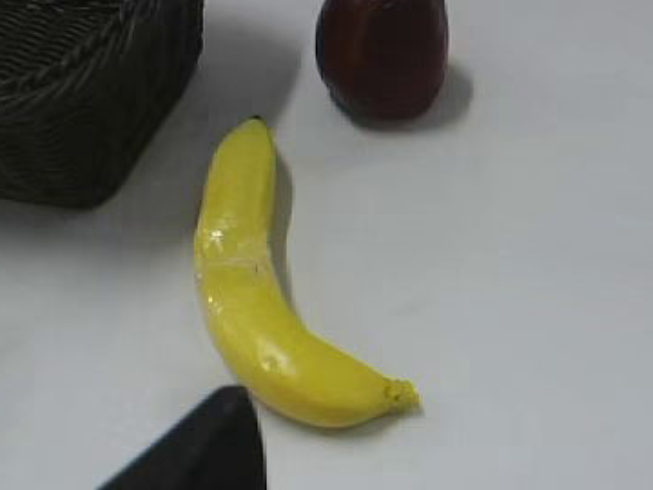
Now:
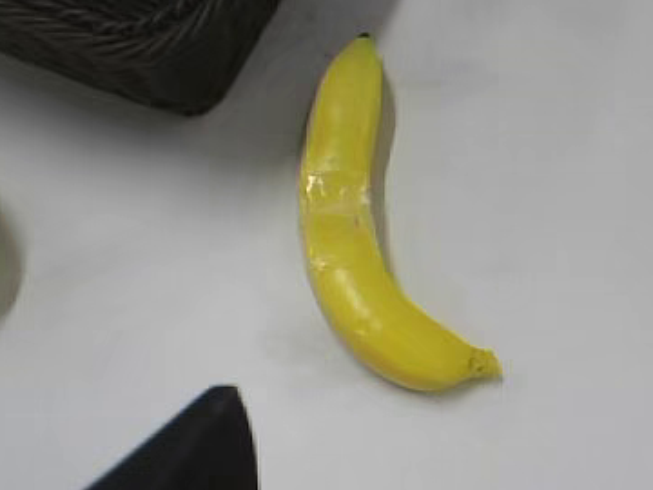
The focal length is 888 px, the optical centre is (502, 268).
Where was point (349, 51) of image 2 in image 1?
[241, 128]
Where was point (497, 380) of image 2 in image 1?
[417, 412]
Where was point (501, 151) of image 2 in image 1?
[401, 209]
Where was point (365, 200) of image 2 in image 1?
[265, 252]
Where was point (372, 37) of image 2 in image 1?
[264, 122]
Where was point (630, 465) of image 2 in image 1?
[566, 477]
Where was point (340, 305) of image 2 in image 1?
[243, 346]
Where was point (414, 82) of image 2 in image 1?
[309, 160]
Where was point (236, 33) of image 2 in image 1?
[126, 118]
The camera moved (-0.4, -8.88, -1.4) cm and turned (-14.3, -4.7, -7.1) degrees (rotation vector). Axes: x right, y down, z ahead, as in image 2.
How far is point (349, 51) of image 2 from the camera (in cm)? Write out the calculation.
Match in image 1: (241, 128)
Lens distortion: small
Corrected for the turn = (241, 128) rotated by (14.3, 4.7, 7.1) degrees = (336, -137)
Disparity in y = -137 - 51 = -188 px
Pixels from centre = -137 - 268 = -405 px
Depth = (focal length * move down - pixels from centre * move ahead) / disparity = (888 * (-8.88) - (-405) * (-1.4)) / (-188) = (-7885.44 - 567) / (-188) = -8452.44 / (-188) = 45.0 cm
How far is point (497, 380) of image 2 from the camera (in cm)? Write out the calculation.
Match in image 1: (417, 412)
Lens distortion: small
Corrected for the turn = (417, 412) rotated by (14.3, 4.7, 7.1) degrees = (487, 182)
Disparity in y = 182 - 380 = -198 px
Pixels from centre = 182 - 268 = -86 px
Depth = (focal length * move down - pixels from centre * move ahead) / disparity = (888 * (-8.88) - (-86) * (-1.4)) / (-198) = (-7885.44 - 120.4) / (-198) = -8005.84 / (-198) = 40.4 cm
